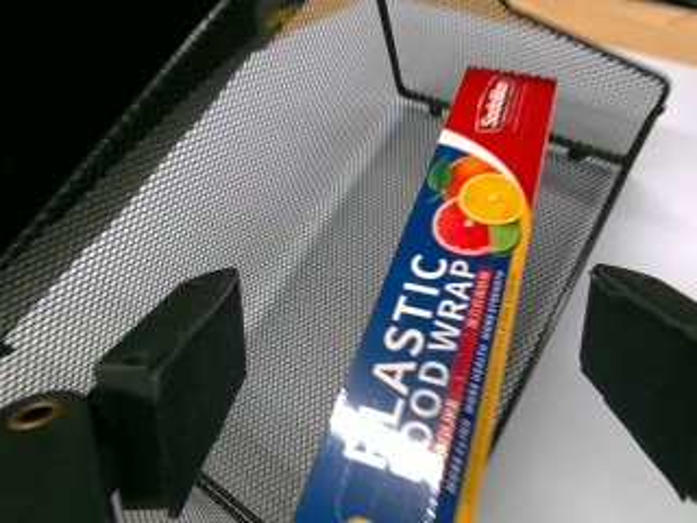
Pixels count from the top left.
Distance of the box at pixel (436,317) from the lens (millimeters)? Digits only.
Answer: 174
What distance separates pixel (382,62) from the camera (millimeters)? Digits only.
Answer: 342
Camera distance of pixel (573,393) (millimeters)? Digits only.
Answer: 245
Pixel (669,118) — depth (millimeters)? Digits only.
Answer: 299
farther from camera: pixel (536,151) or pixel (112,367)?
Answer: pixel (536,151)
